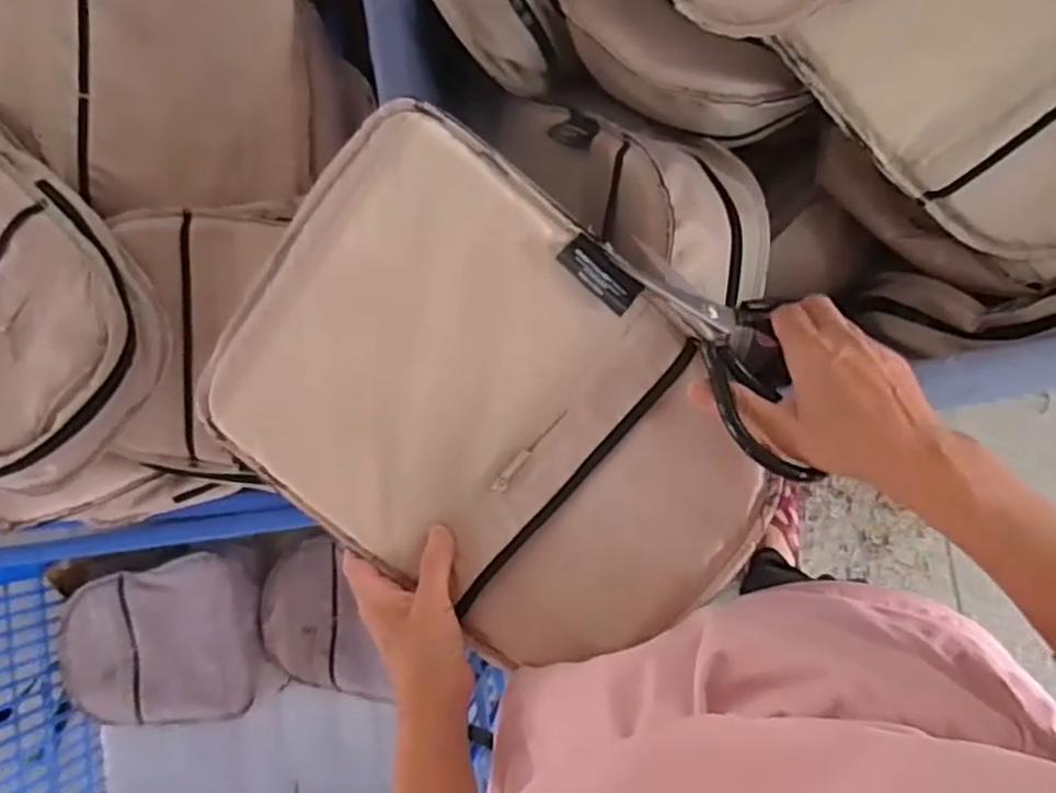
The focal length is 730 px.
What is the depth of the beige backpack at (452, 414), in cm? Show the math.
Opposite edges: (287, 232), (714, 594)
Physical size ≈ 38.0 cm
Apparent size = √((714 − 287)² + (594 − 232)²) = 560 px
Distance from the camera = focal length × physical size ÷ apparent size = 730 × 38.0 ÷ 560 = 49.5 cm
